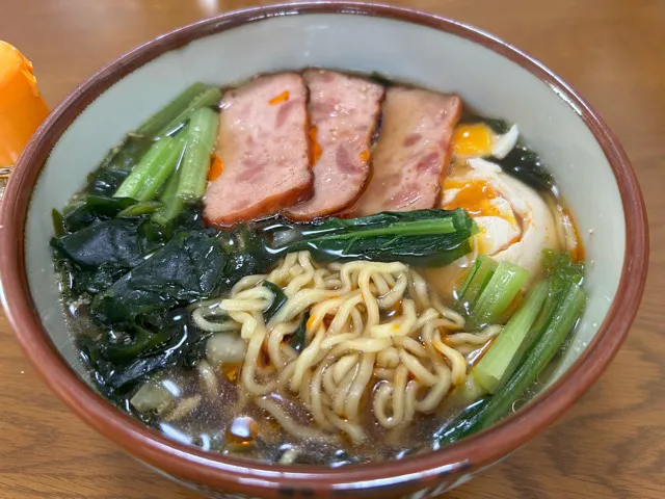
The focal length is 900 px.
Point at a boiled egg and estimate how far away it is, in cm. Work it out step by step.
Position in the image: (502, 213)
Edge pixels: (453, 166), (541, 252)
Apparent size = sqrt((541 - 453)**2 + (252 - 166)**2) = 123 px
True size ~ 3.8 cm
Depth = focal length * true size / apparent size = 900 * 3.8 / 123 = 27.8 cm
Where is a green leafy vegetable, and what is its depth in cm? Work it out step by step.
Position in the image: (389, 236)
Edge pixels: (272, 248), (476, 230)
Apparent size = sqrt((476 - 272)**2 + (248 - 230)**2) = 205 px
True size ~ 6.2 cm
Depth = focal length * true size / apparent size = 900 * 6.2 / 205 = 27.2 cm
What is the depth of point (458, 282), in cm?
27.1
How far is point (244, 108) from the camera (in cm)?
30.9
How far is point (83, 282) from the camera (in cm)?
26.2
